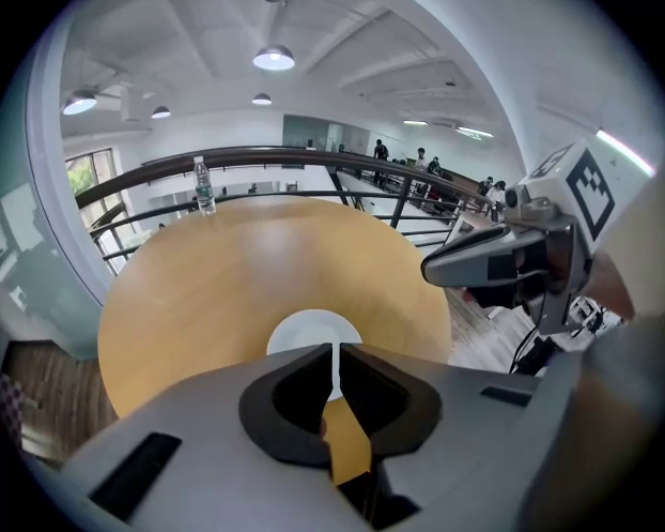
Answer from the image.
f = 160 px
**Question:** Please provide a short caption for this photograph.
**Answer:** Grippers above a round wooden table

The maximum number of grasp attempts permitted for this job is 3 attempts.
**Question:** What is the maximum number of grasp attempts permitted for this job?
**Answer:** The maximum permitted is 3 attempts.

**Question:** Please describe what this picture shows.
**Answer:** A wide-angle view over a gripper shows a round wooden table with a clear bottle near its far edge, a second gripper device to the right, and a dark railing with people beyond it in a bright indoor space.

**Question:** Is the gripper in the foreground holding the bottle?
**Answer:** No, the foreground gripper is not holding the bottle.

**Question:** Which has the lower depth value, the dark railing at <271, 154> or the spot at pixel <464, 354>?
**Answer:** The dark railing at <271, 154>

